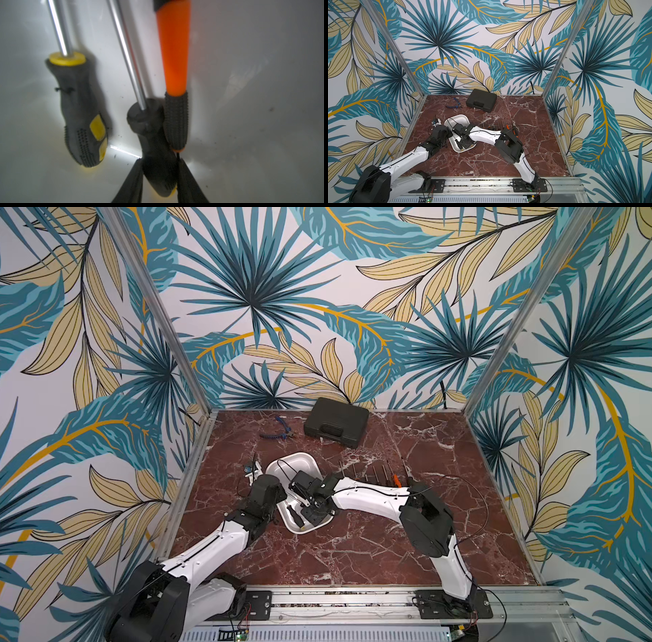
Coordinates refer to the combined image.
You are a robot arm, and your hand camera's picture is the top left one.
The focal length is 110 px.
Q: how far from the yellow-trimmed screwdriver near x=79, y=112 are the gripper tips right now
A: 7.1cm
